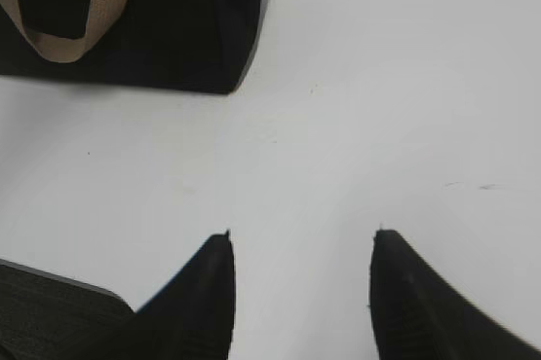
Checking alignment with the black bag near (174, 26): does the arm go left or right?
left
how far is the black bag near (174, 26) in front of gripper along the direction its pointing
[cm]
28.7 cm
